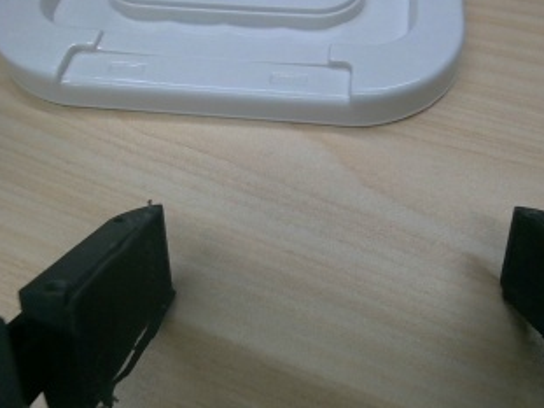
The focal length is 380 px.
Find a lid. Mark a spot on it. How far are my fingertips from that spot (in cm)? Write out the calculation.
Where the fingertips would meet: pixel (330, 219), depth ≈ 11.2 cm
Lid: pixel (237, 67), depth ≈ 12.2 cm
Forward = object depth − fingertip depth = 12.2 − 11.2 = 1.0 cm
Right of the fingertips ≈ -2.9 cm
Down from the fingertips ≈ -4.8 cm
Total distance = √(forward² + right² + down²) = √(1.0² + (-2.9)² + (-4.8)²) = 5.7 cm
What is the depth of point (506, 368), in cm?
9.0
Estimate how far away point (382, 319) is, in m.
0.096
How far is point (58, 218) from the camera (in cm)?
11.0
